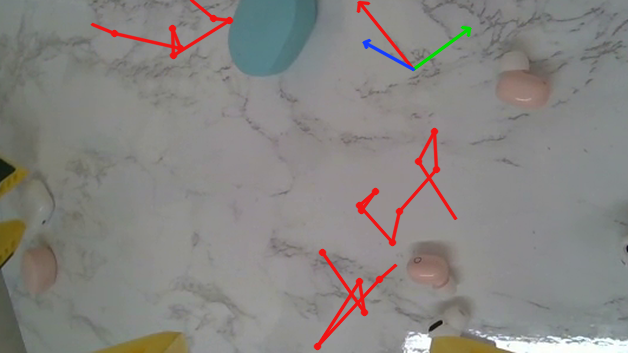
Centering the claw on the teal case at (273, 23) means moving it 0.020 metres to the left and 0.037 metres up.
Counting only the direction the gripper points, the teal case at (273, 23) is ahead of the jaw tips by 0.192 metres.
